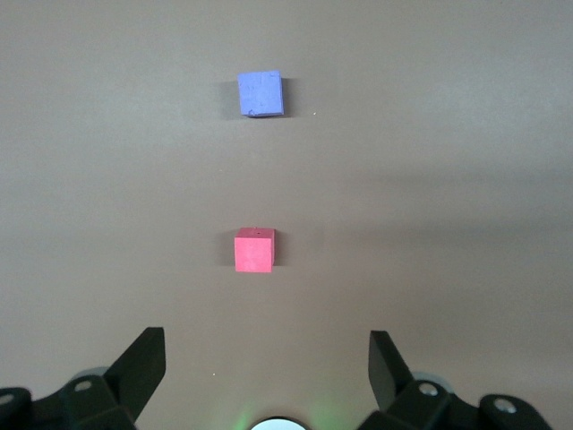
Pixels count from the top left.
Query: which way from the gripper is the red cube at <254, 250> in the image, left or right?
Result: Left
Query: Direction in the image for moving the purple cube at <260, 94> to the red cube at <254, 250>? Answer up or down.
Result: Down
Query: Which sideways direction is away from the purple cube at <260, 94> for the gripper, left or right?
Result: Right
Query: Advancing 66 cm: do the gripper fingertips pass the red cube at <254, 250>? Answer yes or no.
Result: Yes
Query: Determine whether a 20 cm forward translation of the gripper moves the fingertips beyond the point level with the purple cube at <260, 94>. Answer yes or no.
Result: No
